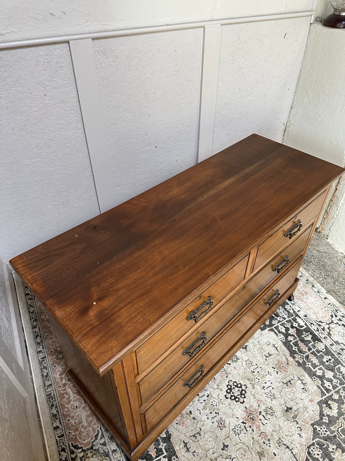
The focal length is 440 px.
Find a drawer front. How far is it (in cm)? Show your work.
Position in the image: (218, 320)
Edge pixels: (140, 393), (310, 229)
Span in the image = √((310 − 140)² + (393 − 229)²) = 236 px
Real span ≈ 76.3 cm
Depth = focal length × real span / span in the image = 440 × 76.3 / 236 = 142.3 cm
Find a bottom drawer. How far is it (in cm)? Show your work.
Position in the image: (217, 350)
Edge pixels: (147, 429), (299, 260)
Span in the image = √((299 − 147)² + (429 − 260)²) = 227 px
Real span ≈ 79.4 cm
Depth = focal length × real span / span in the image = 440 × 79.4 / 227 = 153.9 cm
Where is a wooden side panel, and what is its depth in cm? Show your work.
Position in the image: (90, 380)
Edge pixels: (48, 312), (126, 439)
Span in the image = √((126 − 48)² + (439 − 312)²) = 149 px
Real span ≈ 46.7 cm
Depth = focal length × real span / span in the image = 440 × 46.7 / 149 = 137.9 cm
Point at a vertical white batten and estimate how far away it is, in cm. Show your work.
Position in the image: (93, 119)
Edge pixels: (79, 39), (106, 209)
Span in the image = √((106 − 79)² + (209 − 39)²) = 172 px
Real span ≈ 60.2 cm
Depth = focal length × real span / span in the image = 440 × 60.2 / 172 = 154.0 cm
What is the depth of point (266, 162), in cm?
163.2
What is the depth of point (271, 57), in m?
1.922
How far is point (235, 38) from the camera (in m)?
1.742
